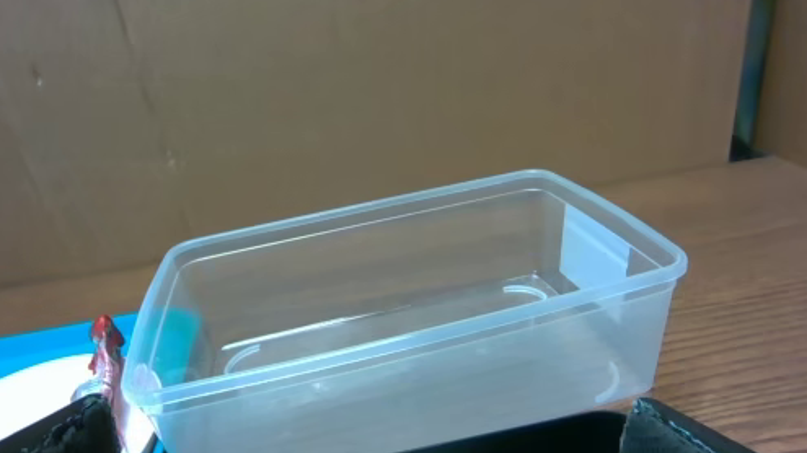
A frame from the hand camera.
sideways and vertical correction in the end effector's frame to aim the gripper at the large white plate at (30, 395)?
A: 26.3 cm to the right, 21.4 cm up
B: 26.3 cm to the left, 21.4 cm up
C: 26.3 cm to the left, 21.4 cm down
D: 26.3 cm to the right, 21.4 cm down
C: 26.3 cm to the left, 21.4 cm down
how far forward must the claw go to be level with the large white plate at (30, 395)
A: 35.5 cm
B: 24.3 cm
B: 24.3 cm
